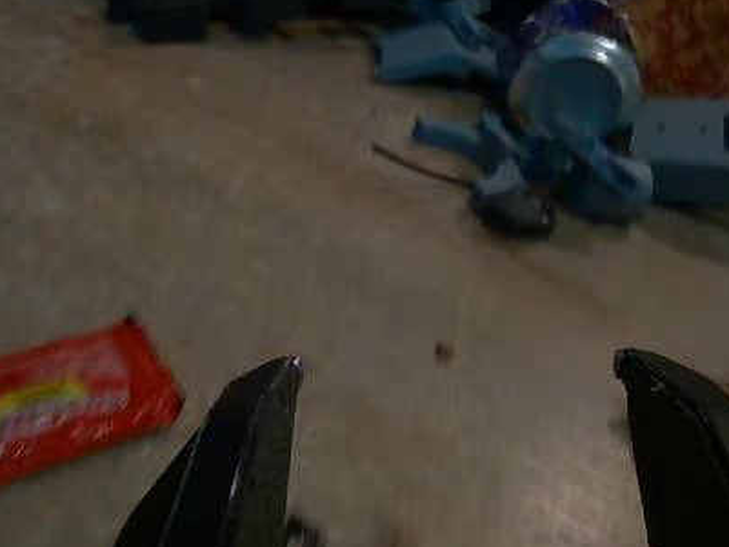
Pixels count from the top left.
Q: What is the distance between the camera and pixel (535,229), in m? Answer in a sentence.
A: I'd say 0.304 m.
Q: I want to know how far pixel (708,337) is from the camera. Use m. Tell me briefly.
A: Looks like 0.285 m.
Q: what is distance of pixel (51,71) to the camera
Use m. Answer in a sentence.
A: It's 0.328 m away.
